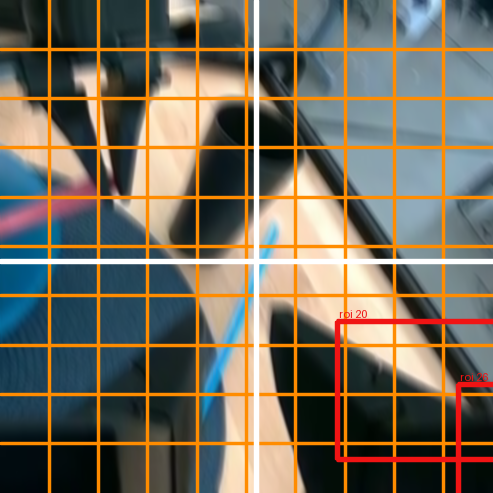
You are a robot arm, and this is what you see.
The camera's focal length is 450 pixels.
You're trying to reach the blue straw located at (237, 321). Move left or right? right
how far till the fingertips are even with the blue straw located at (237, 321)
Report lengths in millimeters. 234 mm
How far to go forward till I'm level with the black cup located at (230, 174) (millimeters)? 225 mm
